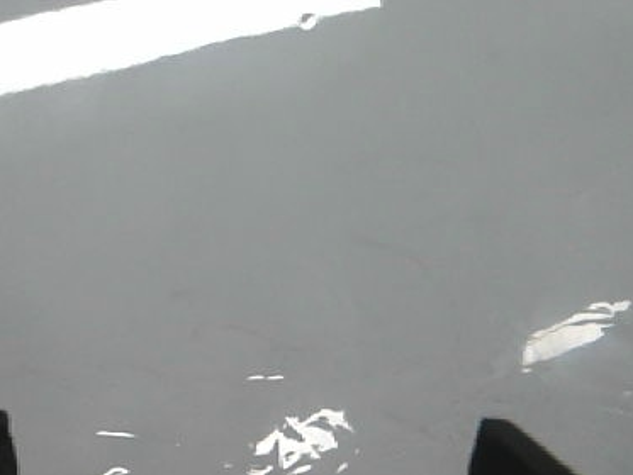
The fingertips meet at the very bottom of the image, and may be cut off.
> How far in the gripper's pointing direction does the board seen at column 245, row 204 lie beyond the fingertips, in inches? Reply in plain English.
Counting only the direction the gripper points, the board seen at column 245, row 204 is ahead of the jaw tips by 5.3 inches.
